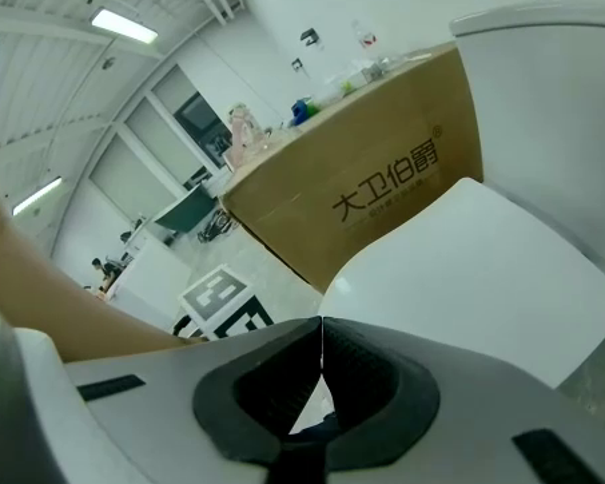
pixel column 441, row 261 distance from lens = 28.2 cm
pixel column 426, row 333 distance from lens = 24.1 cm
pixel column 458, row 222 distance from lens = 29.0 cm
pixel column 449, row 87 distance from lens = 35.4 cm
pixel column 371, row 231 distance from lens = 60.1 cm
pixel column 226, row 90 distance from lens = 301.8 cm
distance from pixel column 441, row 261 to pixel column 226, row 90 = 421.3 cm
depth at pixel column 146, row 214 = 425.0 cm
